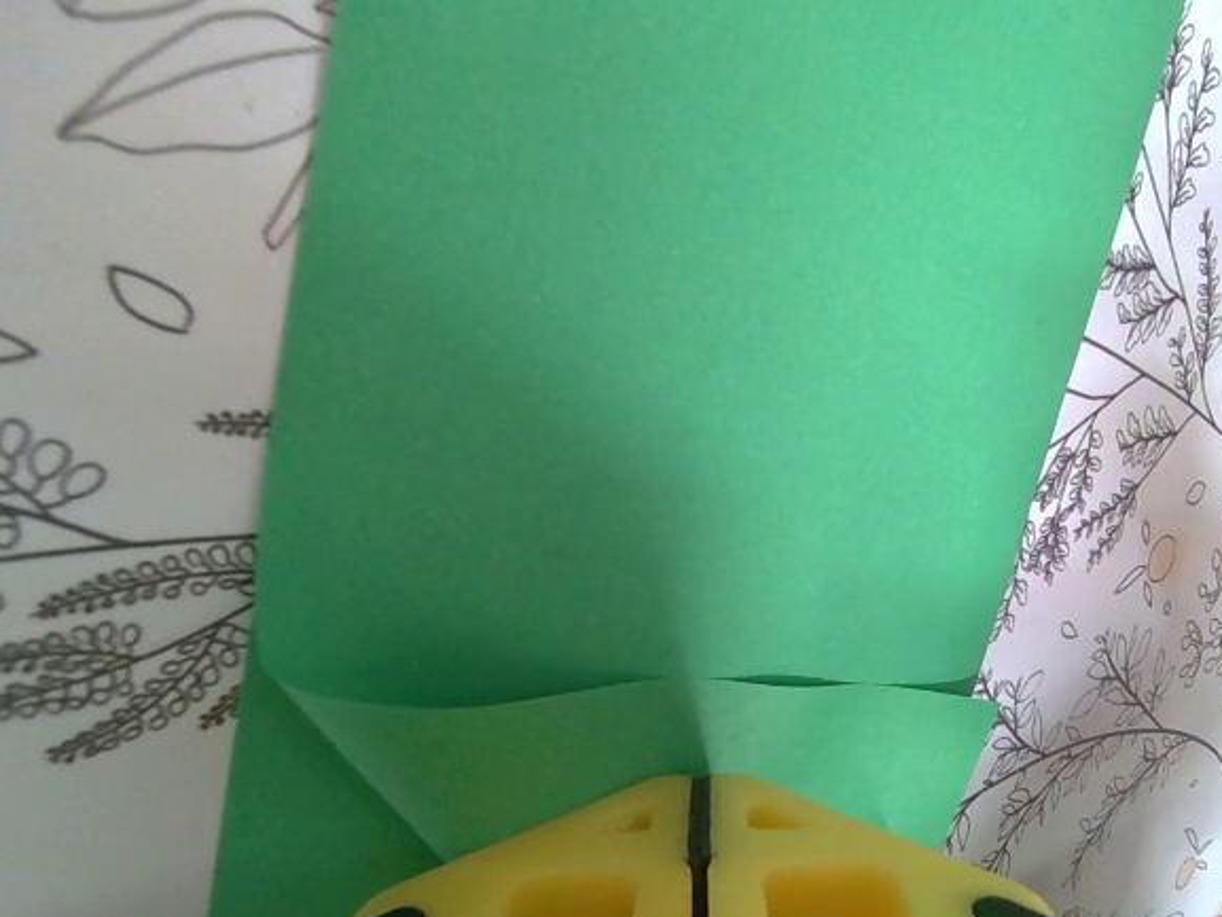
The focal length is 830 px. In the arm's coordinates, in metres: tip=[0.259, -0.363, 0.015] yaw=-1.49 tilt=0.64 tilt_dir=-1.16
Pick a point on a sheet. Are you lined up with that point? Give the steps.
Sheet: at (699, 382)
Going straight down, the gripper lands at: (691, 805)
Gap right in the image ≈ 0.001 m
Gap up in the image ≈ 0.048 m
Image right, in the arm's axes = (cos(yaw), sin(yaw)) = (cos(-1.49), sin(-1.49)) = (0.081, -0.997)
Image up, in the arm's axes = (-sin(yaw), cos(yaw)) = (0.997, 0.081)
Move = gap right · image right + gap up · image up = 0.001 · (0.081, -0.997) + 0.048 · (0.997, 0.081) = (0.048, 0.003) m
Target = tip + move = (0.259, -0.363) + (0.048, 0.003) = (0.307, -0.360) m
Distance to move = √(0.048² + 0.003²) = 0.048 m
Lined up (within 0.02 m)? 0.048 ≥ 0.02, so no
